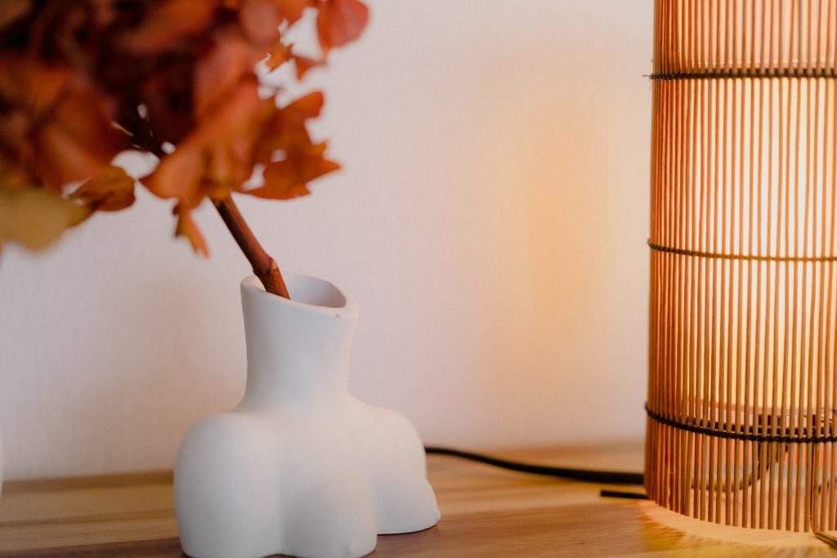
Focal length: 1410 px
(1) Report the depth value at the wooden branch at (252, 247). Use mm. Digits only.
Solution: 828
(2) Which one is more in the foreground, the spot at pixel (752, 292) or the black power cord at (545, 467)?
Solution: spot at pixel (752, 292)
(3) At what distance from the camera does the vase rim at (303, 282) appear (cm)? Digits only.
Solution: 92.1
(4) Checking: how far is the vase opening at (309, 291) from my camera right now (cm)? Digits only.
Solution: 92.0
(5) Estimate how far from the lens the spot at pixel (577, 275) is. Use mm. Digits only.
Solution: 1135
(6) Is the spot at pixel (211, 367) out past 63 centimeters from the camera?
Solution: yes
